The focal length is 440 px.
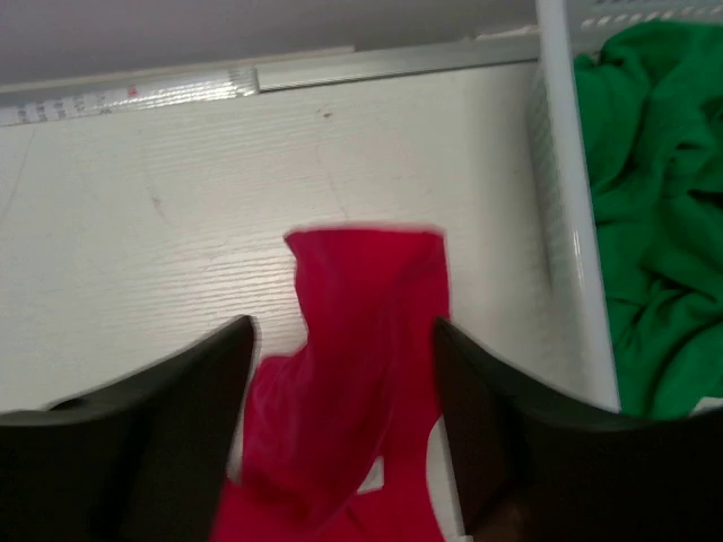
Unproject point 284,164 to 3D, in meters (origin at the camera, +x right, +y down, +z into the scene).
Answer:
(-0.054, -0.079, 0.308)

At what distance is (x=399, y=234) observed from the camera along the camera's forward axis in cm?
28.7

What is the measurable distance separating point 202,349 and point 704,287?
0.976ft

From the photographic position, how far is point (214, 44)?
11.91 inches

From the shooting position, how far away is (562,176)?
0.22 meters

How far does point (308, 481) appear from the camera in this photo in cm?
26.9

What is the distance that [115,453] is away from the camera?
0.07m

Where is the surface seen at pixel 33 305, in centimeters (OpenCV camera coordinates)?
(-21.8, 1.8, 28.9)

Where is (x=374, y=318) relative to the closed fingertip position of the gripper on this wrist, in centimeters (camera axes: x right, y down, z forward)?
(1.4, 0.9, 12.6)

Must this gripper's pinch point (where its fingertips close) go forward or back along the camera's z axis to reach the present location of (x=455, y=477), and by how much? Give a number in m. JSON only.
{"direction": "back", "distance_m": 0.034}

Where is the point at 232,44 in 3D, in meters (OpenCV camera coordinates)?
(-0.090, -0.163, 0.305)

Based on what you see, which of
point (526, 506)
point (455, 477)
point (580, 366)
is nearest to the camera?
point (526, 506)

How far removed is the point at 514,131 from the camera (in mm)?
322

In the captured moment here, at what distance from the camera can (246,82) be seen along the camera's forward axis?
31.4cm

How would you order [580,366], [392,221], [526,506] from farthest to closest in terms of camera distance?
[392,221] → [580,366] → [526,506]

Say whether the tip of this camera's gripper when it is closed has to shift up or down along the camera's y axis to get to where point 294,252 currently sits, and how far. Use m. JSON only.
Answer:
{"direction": "up", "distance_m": 0.034}

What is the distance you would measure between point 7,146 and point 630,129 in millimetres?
394

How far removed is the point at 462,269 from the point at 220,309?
0.17 meters

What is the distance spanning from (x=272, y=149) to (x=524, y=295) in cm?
20.5

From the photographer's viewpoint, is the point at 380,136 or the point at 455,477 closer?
the point at 455,477

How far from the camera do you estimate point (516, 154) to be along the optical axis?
0.32 metres

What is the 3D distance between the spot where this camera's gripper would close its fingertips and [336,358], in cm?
12.7

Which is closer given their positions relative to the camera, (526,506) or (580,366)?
(526,506)

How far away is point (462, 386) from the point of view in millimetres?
107

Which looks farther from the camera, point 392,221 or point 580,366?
point 392,221

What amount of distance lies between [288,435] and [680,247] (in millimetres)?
268

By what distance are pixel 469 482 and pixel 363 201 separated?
0.23 meters
